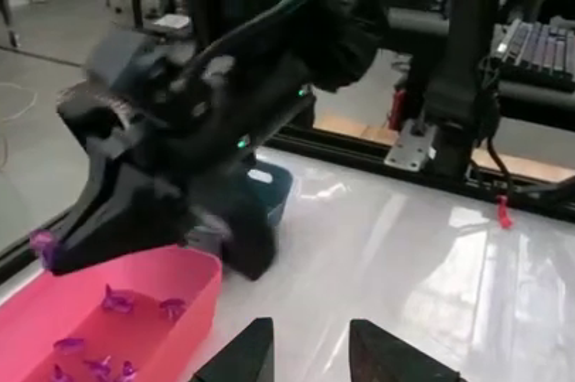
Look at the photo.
Would the gripper have to move left or right to meet the trinket near (x=43, y=246)?
Answer:
Left.
How far is the trinket near (x=43, y=246) in front of your fingers, counting only the gripper's forward direction? [centimetres] A rough figure will do.
Answer:
~15 cm.
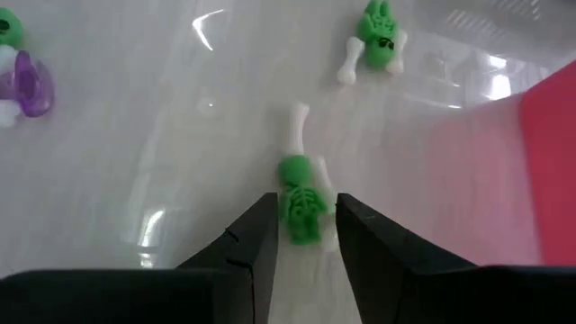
Would the gripper have to move left or right to meet the purple trinket near (x=26, y=81)?
Answer:
Left.
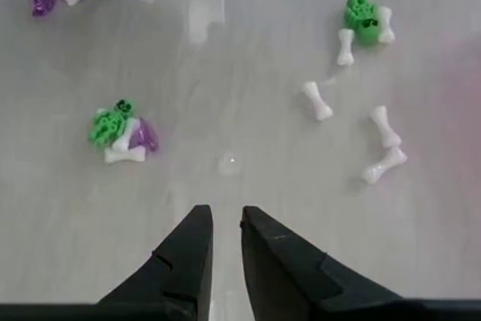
Would the gripper have to move left or right to meet the green skull near (x=363, y=15)?
Answer:
Right.
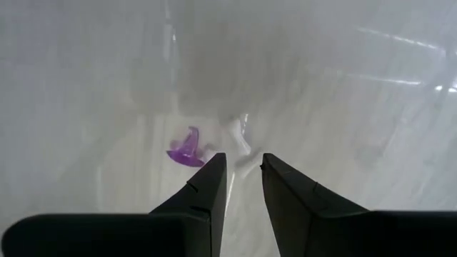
Would the gripper have to move left or right to meet the purple trinket near (x=187, y=150)?
Answer:
Left.
